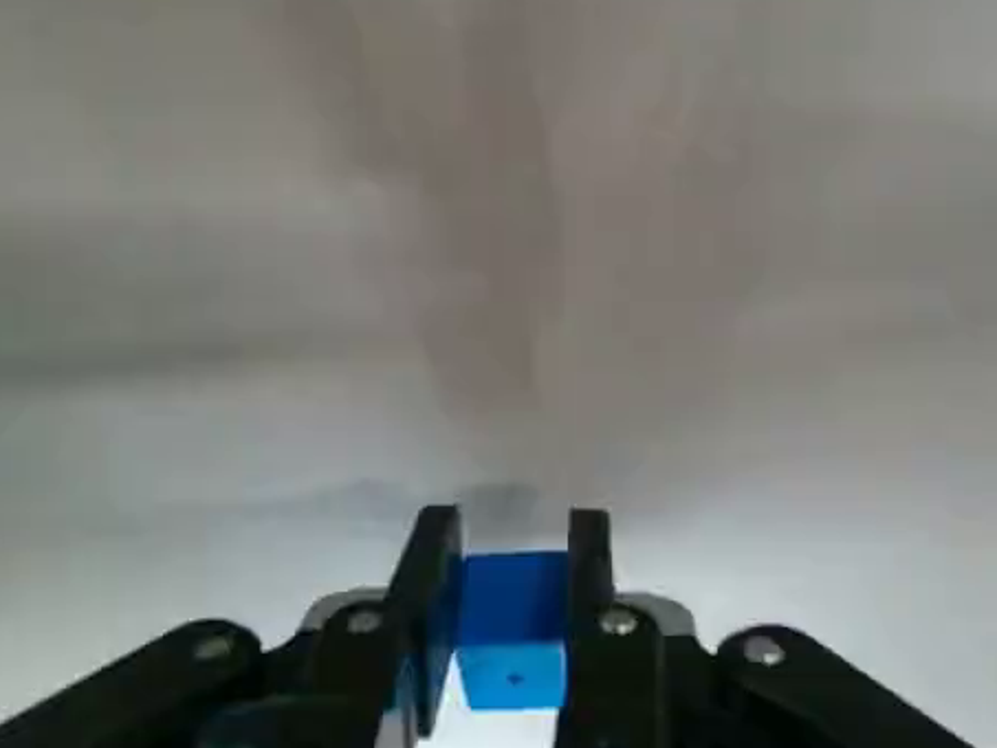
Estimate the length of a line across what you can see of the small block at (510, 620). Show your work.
Actual size ≈ 2.7 cm
Edge pixels: (510, 553), (510, 709)
Apparent size = 709 - 553 = 156 px
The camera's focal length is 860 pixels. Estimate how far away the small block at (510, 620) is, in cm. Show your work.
Depth = focal length × actual size / apparent size = 860 × 2.7 / 156 = 14.9 cm
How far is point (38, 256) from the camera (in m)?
0.152
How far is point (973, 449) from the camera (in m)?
0.167
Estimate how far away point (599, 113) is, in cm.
13.9
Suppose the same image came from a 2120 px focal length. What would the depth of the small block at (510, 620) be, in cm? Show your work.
Depth = focal length × actual size / apparent size = 2120 × 2.7 / 156 = 36.7 cm
